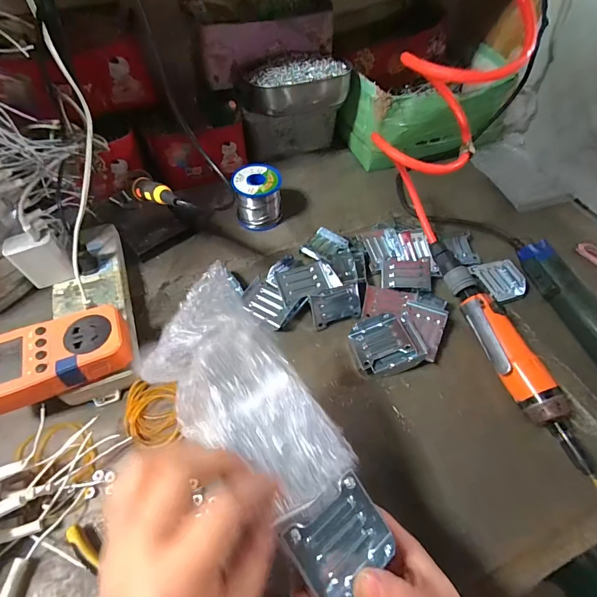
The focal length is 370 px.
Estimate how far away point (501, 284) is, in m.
0.462
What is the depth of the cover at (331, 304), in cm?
42.9
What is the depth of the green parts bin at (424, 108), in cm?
59.9
